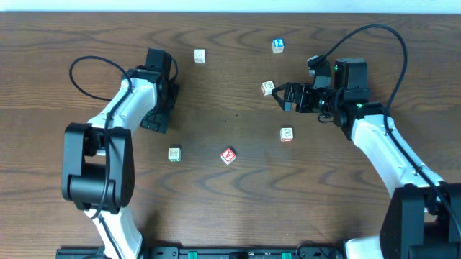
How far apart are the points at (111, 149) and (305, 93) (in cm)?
43.9
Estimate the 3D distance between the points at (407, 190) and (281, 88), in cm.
40.2
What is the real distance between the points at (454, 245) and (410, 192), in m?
0.097
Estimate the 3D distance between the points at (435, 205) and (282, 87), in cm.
40.5
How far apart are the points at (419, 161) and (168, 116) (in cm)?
56.9
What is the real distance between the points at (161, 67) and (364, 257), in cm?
56.8
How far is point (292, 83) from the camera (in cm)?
73.3
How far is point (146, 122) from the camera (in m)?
0.855
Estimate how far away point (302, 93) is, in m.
0.736
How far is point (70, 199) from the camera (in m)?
0.502
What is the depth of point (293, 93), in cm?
74.3
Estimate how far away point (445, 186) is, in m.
0.440
